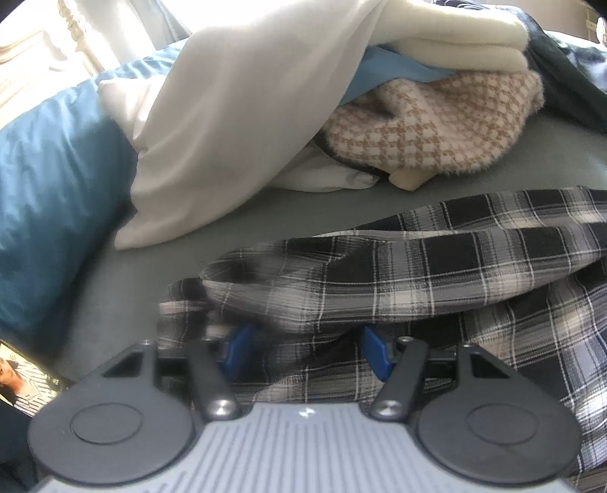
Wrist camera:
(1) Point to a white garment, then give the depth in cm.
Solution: column 243, row 125, 21 cm
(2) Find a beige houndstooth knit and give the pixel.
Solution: column 436, row 125
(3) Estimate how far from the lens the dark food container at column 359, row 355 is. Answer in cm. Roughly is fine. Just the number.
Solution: not in frame
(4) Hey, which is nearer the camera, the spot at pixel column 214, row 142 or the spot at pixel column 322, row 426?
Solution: spot at pixel column 322, row 426
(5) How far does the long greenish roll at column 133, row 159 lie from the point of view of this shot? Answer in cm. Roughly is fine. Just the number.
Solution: not visible
